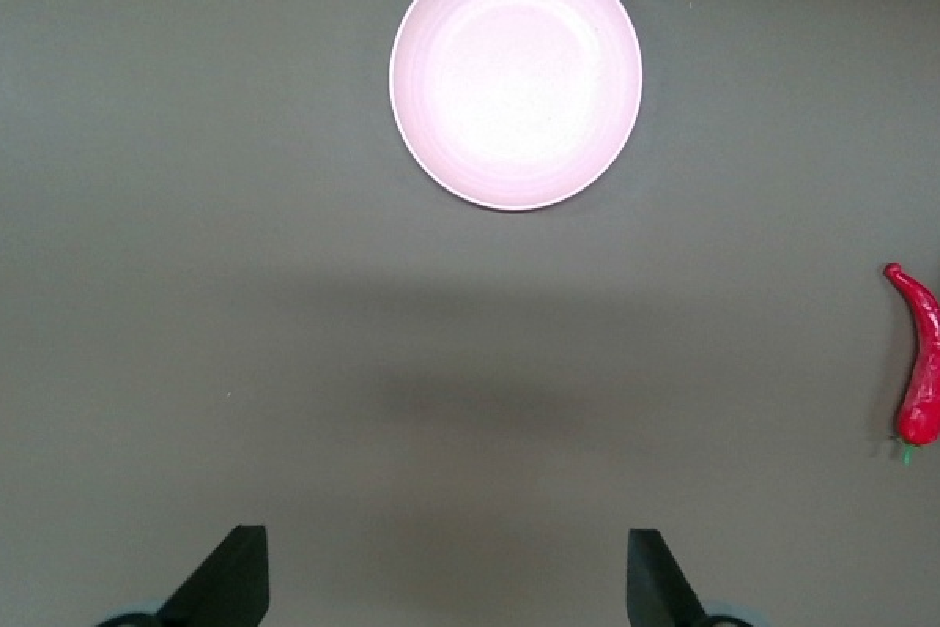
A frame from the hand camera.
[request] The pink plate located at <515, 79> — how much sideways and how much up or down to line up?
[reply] Right: 3.2 centimeters, then up: 21.8 centimeters
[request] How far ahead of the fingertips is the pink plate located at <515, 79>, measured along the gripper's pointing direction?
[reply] Approximately 34.7 centimeters
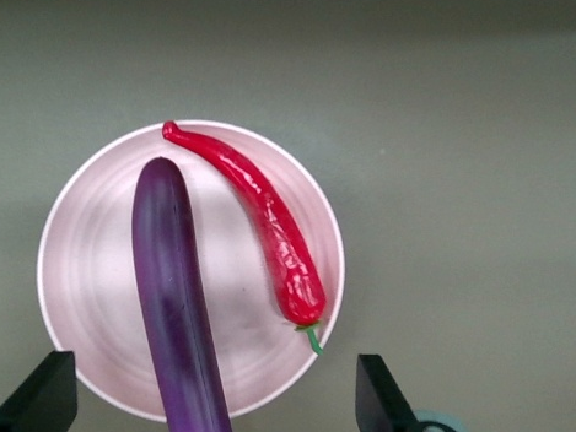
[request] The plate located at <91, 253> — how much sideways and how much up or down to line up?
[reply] Left: 9.5 centimeters, then up: 0.2 centimeters
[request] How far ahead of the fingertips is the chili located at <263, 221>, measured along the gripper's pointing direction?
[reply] Approximately 16.5 centimeters
